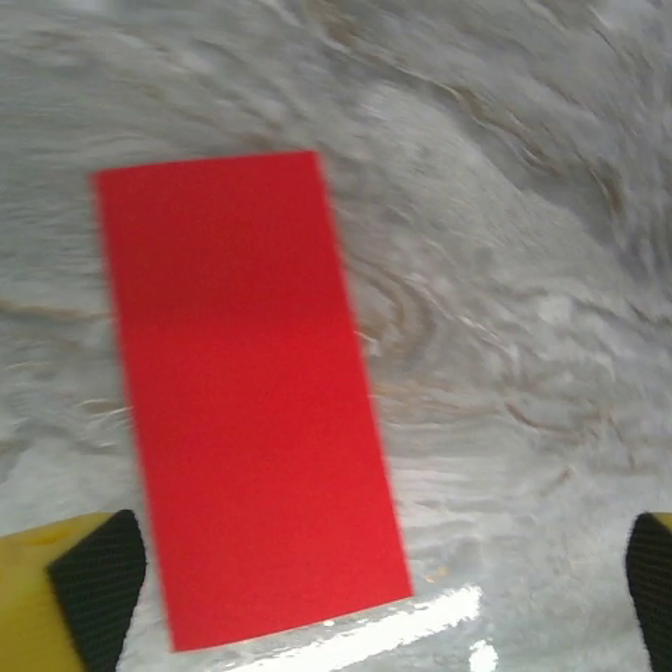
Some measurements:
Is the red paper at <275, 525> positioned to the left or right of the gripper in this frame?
left
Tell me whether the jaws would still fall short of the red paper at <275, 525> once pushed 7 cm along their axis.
yep
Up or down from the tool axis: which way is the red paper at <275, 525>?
down
